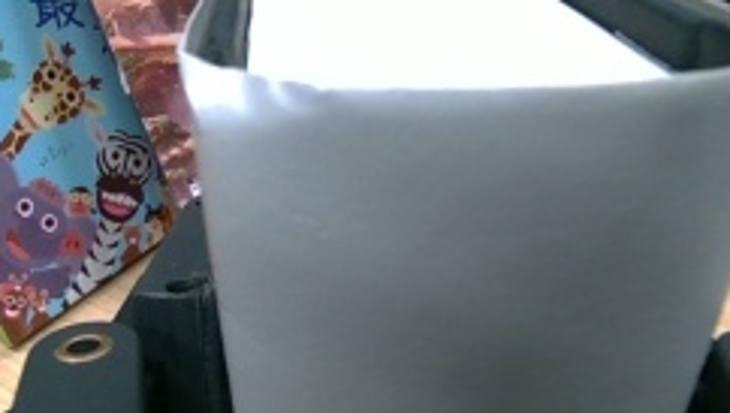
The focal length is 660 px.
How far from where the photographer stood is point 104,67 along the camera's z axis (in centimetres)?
36.0

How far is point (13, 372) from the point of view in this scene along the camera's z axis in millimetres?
309

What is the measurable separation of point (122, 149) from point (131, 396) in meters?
0.34

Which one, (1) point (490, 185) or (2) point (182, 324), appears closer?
(1) point (490, 185)

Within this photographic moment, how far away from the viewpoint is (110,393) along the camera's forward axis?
63 millimetres

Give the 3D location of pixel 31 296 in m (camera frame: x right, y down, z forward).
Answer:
(-0.171, 0.047, 0.327)

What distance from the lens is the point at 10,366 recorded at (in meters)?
0.31

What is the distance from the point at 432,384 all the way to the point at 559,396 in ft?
0.04

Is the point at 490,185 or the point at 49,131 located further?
the point at 49,131

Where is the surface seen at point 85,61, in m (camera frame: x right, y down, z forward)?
(-0.152, -0.079, 0.351)

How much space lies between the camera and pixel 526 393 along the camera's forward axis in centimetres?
5.4

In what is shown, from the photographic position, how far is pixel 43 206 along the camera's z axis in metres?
0.34

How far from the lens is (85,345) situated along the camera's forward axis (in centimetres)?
7.1

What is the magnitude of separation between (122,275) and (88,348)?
328mm

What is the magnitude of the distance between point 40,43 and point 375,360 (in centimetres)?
33.6

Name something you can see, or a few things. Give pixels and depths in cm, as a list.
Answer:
- white book (466,263): 4.8 cm

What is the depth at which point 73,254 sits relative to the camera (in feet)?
1.15

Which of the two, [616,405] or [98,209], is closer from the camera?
[616,405]
